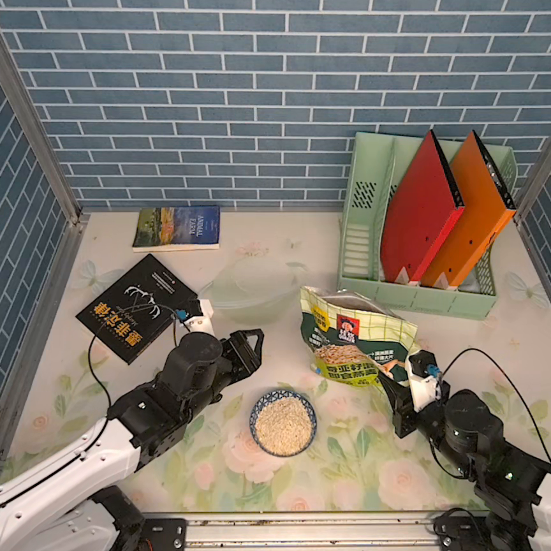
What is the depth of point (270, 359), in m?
0.94
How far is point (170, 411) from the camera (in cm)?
61.1
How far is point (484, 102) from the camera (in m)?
1.03
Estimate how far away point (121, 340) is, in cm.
96.7
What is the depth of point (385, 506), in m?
0.79
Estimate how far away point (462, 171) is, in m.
0.89
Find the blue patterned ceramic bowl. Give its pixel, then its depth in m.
(283, 423), 0.810 m
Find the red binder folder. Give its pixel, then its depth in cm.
(429, 194), 82.9 cm
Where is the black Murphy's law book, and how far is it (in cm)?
(129, 315), 98.7 cm
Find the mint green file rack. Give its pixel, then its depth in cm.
(377, 159), 104.1 cm
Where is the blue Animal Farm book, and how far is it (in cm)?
(157, 227), 118.6 cm
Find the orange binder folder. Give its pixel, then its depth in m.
(482, 192), 0.878 m
